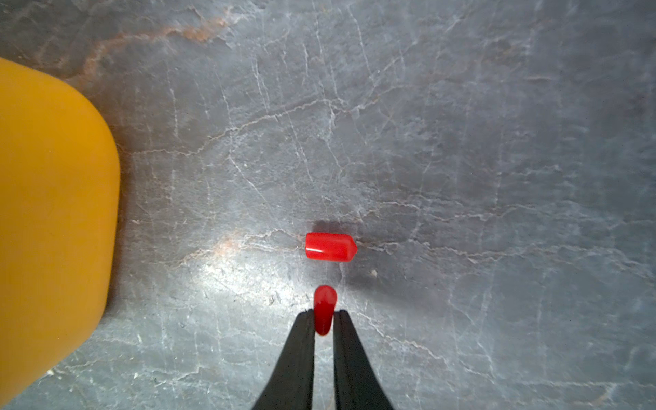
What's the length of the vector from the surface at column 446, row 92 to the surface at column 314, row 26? roughly 6.5cm
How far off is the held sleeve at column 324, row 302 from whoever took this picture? roughly 9.4cm
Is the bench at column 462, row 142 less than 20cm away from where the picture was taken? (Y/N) Y
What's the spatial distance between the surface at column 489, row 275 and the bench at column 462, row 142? roughly 6.0cm
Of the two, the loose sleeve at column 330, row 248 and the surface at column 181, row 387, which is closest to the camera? the loose sleeve at column 330, row 248
